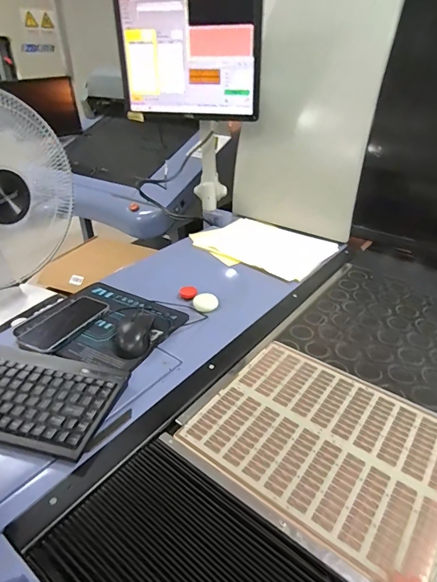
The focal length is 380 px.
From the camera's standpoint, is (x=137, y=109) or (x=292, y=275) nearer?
(x=292, y=275)

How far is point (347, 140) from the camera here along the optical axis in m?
0.972

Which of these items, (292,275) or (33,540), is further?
(292,275)

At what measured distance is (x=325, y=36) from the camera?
928 millimetres

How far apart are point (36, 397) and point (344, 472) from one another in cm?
41.8

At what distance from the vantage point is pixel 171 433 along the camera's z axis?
509 millimetres

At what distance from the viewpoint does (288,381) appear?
589 mm

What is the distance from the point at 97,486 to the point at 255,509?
18.5 cm

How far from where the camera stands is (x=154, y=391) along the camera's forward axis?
1.883 feet

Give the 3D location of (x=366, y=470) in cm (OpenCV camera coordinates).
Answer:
(18.0, 21.9, 46.1)

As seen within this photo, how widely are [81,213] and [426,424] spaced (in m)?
1.543

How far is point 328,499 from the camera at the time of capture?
43.3 cm

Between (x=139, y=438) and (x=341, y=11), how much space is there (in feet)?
3.334

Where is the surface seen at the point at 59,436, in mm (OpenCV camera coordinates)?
(-198, 181, 477)

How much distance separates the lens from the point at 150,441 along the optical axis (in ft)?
1.637

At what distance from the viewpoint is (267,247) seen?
99.7 cm

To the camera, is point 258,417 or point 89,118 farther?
point 89,118

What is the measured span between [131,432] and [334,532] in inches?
10.65

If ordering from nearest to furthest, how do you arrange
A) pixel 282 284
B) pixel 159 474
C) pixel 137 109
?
pixel 159 474 → pixel 282 284 → pixel 137 109

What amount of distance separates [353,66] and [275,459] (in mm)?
914

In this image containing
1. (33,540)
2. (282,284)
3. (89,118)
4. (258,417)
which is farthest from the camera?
(89,118)

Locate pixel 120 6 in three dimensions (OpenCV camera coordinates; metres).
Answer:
(-0.239, -0.696, 0.937)

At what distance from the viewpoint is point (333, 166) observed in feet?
3.307
